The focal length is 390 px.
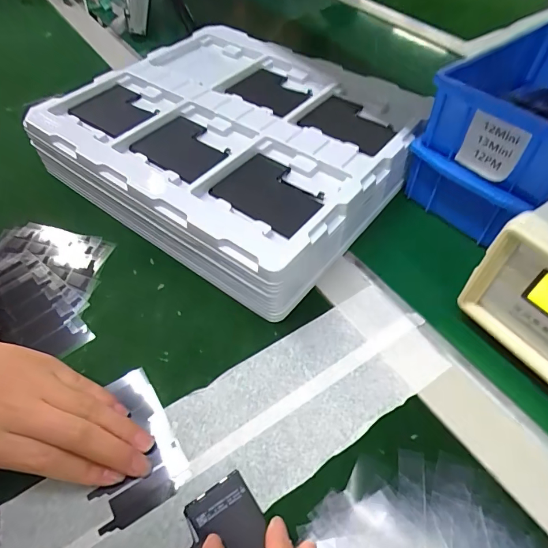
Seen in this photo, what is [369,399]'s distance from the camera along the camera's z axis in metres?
0.27

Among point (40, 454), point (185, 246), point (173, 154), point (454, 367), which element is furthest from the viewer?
point (173, 154)

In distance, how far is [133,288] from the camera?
13.23 inches

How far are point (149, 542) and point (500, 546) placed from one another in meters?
0.20

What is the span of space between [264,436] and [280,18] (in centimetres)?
87.8

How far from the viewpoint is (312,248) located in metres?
0.29

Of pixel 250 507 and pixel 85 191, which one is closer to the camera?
pixel 250 507

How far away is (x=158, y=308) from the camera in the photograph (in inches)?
12.63

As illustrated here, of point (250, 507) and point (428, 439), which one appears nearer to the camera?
point (250, 507)

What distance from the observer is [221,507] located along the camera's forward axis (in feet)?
0.76

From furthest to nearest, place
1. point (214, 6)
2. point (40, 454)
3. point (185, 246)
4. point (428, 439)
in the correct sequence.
point (214, 6) > point (185, 246) > point (428, 439) > point (40, 454)

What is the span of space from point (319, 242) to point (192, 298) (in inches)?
4.64

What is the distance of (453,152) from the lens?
33.5cm

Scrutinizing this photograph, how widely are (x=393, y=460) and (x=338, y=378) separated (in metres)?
0.06

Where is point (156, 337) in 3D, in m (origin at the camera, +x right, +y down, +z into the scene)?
(-0.092, 0.049, 0.304)

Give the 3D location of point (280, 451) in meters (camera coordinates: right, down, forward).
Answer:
(0.004, 0.115, 0.253)

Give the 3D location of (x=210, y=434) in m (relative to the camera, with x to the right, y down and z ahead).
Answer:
(-0.042, 0.107, 0.260)

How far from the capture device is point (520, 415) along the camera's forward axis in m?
0.27

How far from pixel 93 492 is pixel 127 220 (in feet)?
0.75

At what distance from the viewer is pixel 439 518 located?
22.7cm

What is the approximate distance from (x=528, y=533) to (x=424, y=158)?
0.28 meters

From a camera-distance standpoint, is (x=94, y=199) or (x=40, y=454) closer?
(x=40, y=454)

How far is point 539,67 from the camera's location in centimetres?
39.8
